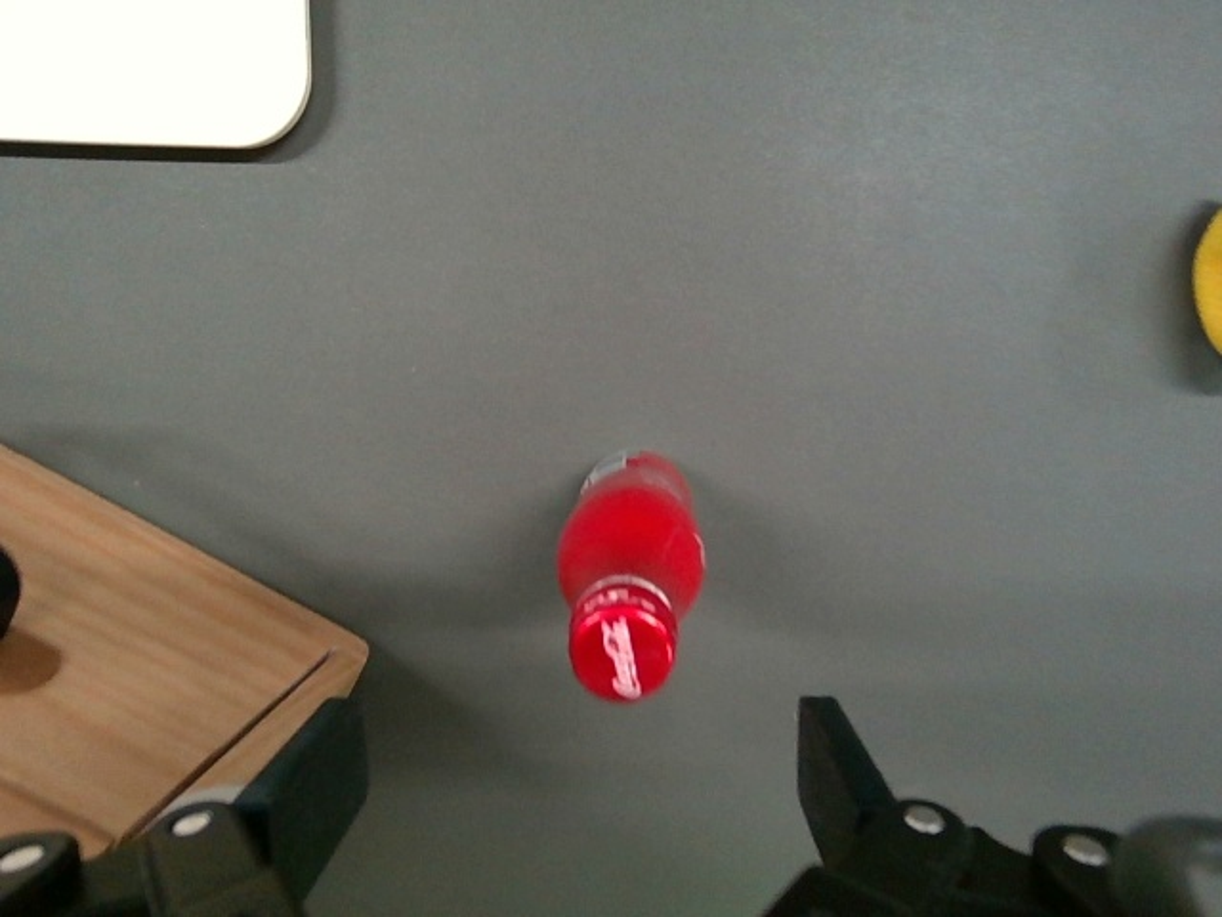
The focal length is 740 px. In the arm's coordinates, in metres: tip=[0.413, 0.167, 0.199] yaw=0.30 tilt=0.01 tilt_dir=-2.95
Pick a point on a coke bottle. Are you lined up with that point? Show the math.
Coke bottle: pixel (631, 554)
Spot straight below the gripper: (579, 676)
Error right in the image: about 0.012 m
Error up in the image: about 0.016 m
Image right, in the arm's axes = (cos(yaw), sin(yaw)) = (cos(0.30), sin(0.30)) = (0.955, 0.296)
Image up, in the arm's axes = (-sin(yaw), cos(yaw)) = (-0.296, 0.955)
Move = error right * image right + error up * image up = 0.012 * (0.955, 0.296) + 0.016 * (-0.296, 0.955) = (0.007, 0.019) m
Target = tip + move = (0.413, 0.167) + (0.007, 0.019) = (0.420, 0.186) m
Length of the move = sqrt(0.007^2 + 0.019^2) = 0.02025 m
Lined up (within 0.02 m)? 0.02025 >= 0.02, so no
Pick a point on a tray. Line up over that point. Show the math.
Tray: pixel (153, 77)
Spot straight below the gripper: (579, 676)
Error right in the image: about -0.204 m
Error up in the image: about 0.210 m
Image right, in the arm's axes = (cos(yaw), sin(yaw)) = (cos(0.30), sin(0.30)) = (0.955, 0.296)
Image up, in the arm's axes = (-sin(yaw), cos(yaw)) = (-0.296, 0.955)
Move = error right * image right + error up * image up = -0.204 * (0.955, 0.296) + 0.210 * (-0.296, 0.955) = (-0.257, 0.140) m
Target = tip + move = (0.413, 0.167) + (-0.257, 0.140) = (0.156, 0.307) m
Length of the move = sqrt((-0.257)^2 + 0.140^2) = 0.293 m
Already lined up (within 0.02 m)? 0.293 >= 0.02, so no
